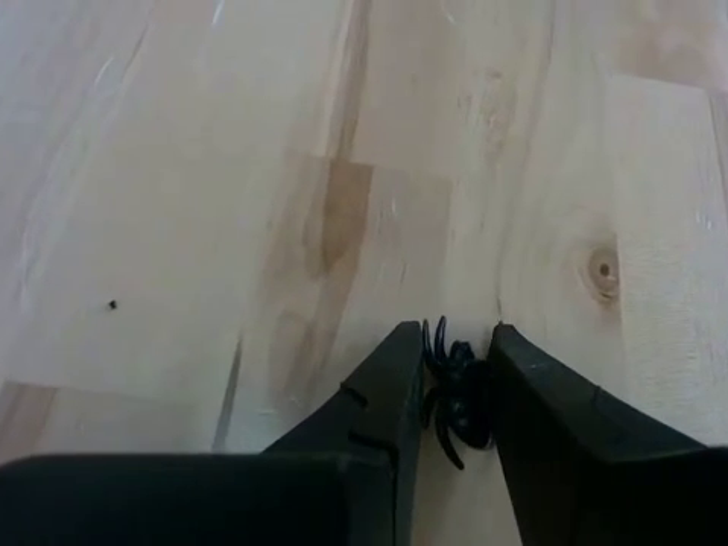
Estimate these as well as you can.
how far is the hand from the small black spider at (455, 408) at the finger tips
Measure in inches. 0.5 inches
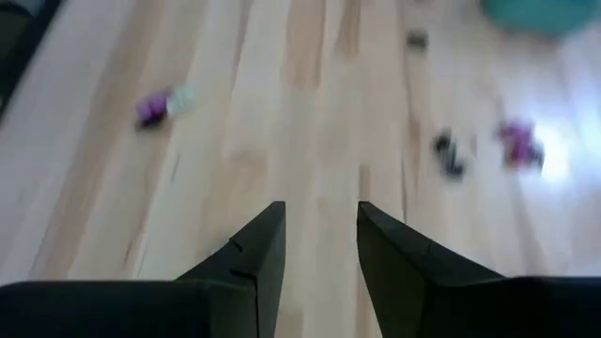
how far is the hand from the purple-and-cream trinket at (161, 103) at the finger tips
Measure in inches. 8.7 inches
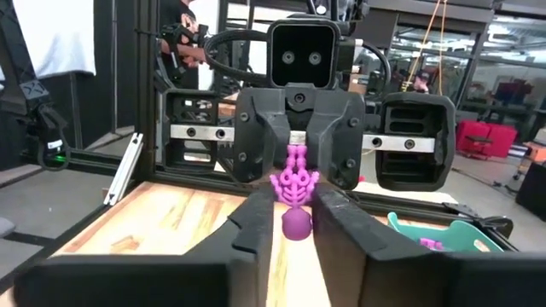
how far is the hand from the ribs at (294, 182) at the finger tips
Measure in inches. 0.3 inches
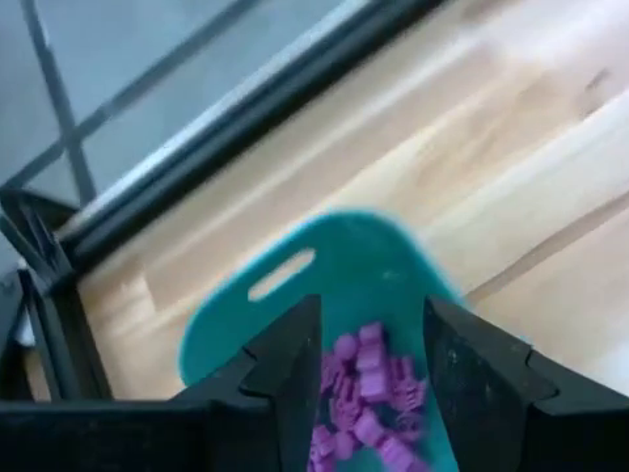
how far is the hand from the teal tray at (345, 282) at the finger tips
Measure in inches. 3.5 inches
